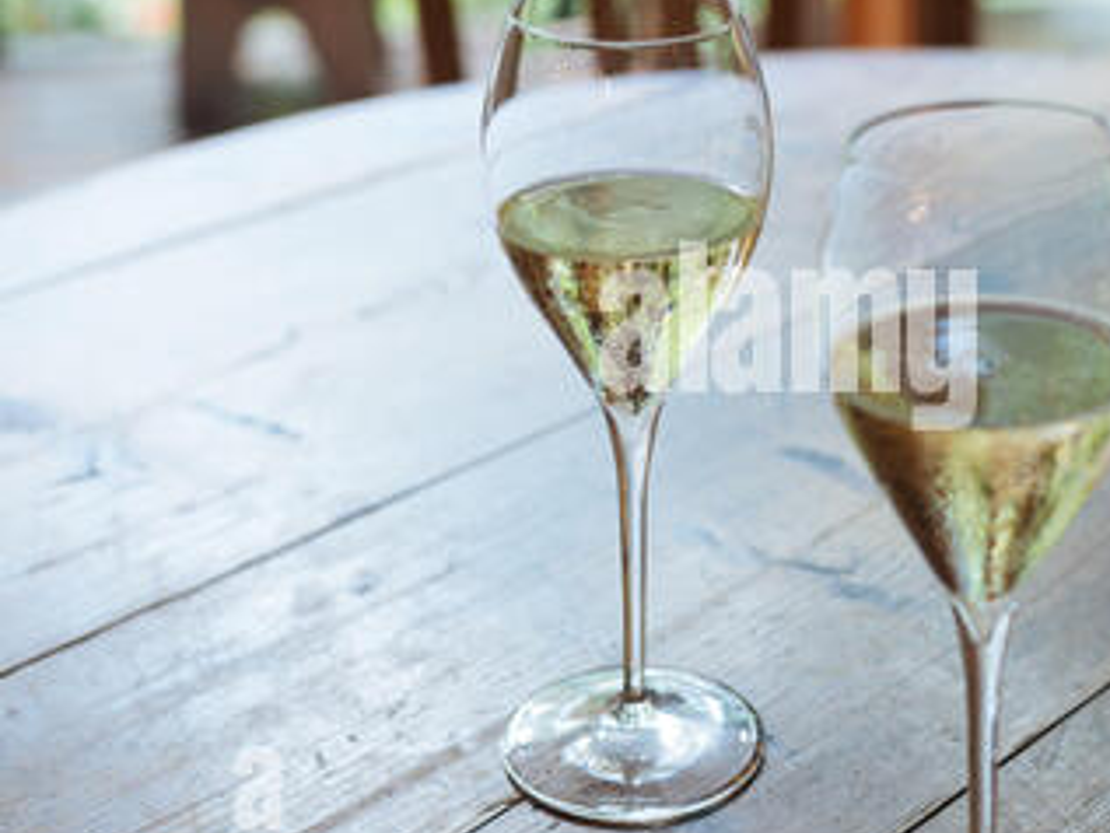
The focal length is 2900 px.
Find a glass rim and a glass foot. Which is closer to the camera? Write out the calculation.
Glass rim: at (992, 106), depth ≈ 66.6 cm
Glass foot: at (632, 747), depth ≈ 78.7 cm
Depths: 66.6 < 78.7
Closer to the camera: glass rim
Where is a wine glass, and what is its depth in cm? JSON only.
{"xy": [625, 313], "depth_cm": 74.1}
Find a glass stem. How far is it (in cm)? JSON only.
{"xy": [635, 533], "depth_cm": 79.2}
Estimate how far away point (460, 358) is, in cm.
102.7
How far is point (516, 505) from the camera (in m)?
0.91
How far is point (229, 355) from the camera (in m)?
1.03
